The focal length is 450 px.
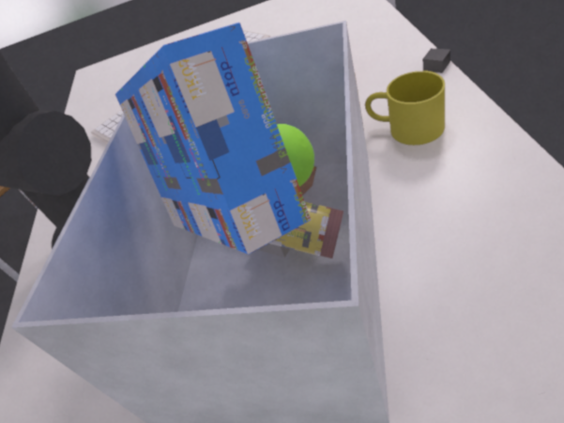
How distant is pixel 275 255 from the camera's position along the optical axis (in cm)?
59.9

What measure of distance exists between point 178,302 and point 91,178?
0.213 m

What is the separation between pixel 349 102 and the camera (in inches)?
16.32

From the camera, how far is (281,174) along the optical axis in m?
0.346

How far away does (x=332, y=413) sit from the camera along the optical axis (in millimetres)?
418

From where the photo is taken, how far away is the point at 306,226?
502 mm

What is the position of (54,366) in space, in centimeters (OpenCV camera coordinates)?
(-29.3, 19.9, 57.4)

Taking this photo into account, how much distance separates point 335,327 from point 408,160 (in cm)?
42.1

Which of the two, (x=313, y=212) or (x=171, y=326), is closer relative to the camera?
(x=171, y=326)

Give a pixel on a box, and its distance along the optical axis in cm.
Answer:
(214, 141), 31.8 cm

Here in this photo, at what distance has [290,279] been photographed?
56.6 centimetres

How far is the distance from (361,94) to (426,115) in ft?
0.622

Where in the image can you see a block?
(436, 60)

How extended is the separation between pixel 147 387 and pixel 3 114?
1.175ft

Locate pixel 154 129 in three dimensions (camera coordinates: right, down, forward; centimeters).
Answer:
(-11.6, -7.5, 40.5)

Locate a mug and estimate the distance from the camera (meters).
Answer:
[413, 116], 0.637 meters

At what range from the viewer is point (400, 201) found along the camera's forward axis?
60.9cm

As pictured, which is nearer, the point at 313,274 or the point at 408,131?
the point at 313,274

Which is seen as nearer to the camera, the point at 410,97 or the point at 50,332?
the point at 50,332

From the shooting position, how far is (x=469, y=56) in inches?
93.80
